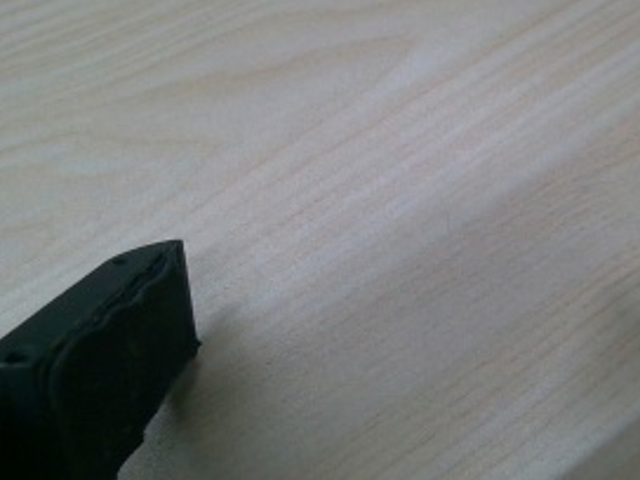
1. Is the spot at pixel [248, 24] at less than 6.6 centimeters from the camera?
No.
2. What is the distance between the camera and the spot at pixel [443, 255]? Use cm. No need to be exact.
10 centimeters.
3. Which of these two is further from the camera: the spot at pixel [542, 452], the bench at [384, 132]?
The bench at [384, 132].
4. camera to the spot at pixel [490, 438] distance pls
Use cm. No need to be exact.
9 centimeters.
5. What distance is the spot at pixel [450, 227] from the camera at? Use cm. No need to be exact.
11 centimeters.
